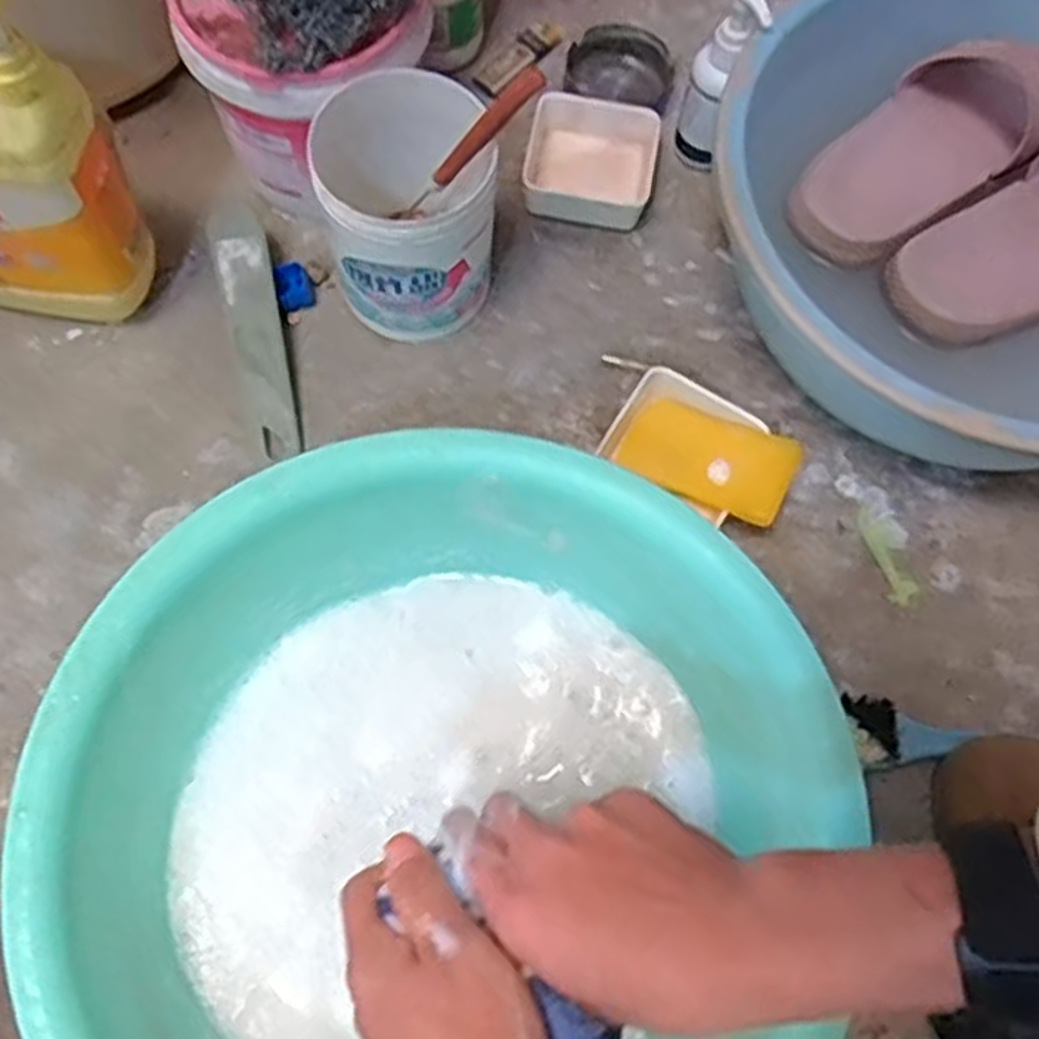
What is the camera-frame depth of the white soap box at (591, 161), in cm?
69.5
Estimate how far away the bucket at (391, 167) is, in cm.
61.9
